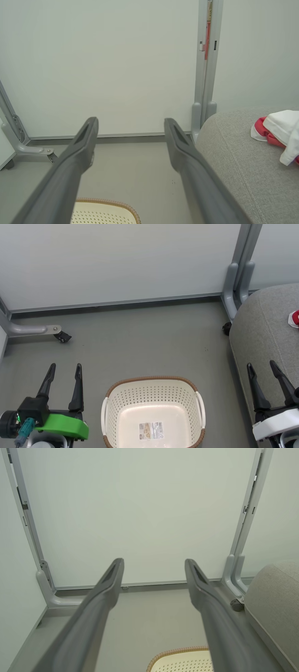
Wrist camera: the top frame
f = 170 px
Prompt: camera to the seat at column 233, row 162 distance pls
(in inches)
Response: Somewhere near 13.8 inches.

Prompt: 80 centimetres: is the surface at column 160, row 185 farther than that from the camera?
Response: no

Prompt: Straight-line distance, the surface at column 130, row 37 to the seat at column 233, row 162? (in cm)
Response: approx 55.7 centimetres

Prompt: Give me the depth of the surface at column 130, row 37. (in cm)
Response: Roughly 65.7 centimetres from the viewpoint.

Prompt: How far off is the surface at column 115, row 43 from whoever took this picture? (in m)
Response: It's roughly 0.664 metres from the lens.

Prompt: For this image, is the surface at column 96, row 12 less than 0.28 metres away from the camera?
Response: no

